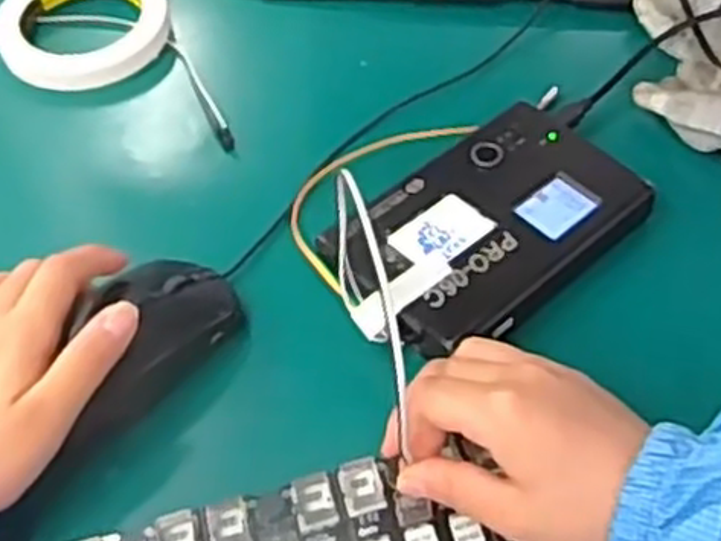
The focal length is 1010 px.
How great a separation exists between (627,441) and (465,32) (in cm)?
33.9

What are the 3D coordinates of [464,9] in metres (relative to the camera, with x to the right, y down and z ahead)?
(0.069, -0.173, 0.654)

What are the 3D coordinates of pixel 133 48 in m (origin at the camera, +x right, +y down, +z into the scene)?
(-0.141, -0.139, 0.635)

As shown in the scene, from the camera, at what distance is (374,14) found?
66.1cm

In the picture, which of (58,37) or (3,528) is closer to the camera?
(3,528)

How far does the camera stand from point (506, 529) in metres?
0.40

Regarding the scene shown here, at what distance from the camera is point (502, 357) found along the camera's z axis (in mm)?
427

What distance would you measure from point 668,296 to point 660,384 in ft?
0.17

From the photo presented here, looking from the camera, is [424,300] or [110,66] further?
[110,66]

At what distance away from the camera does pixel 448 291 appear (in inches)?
19.22

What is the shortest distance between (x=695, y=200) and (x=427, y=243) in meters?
0.18

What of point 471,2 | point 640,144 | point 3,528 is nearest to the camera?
point 3,528

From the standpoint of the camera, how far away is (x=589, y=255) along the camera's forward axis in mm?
514

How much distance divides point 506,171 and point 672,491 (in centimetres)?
22.0

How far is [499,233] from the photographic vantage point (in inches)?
20.06

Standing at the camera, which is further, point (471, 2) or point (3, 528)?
point (471, 2)

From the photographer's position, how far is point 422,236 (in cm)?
51.0

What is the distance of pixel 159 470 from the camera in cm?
47.1

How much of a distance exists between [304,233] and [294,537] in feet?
0.55

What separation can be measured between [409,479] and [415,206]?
153 mm

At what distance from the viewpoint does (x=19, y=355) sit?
43.8 centimetres

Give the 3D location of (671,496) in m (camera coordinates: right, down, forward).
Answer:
(0.112, 0.081, 0.363)

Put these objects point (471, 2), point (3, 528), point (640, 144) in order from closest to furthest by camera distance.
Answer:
point (3, 528) < point (640, 144) < point (471, 2)
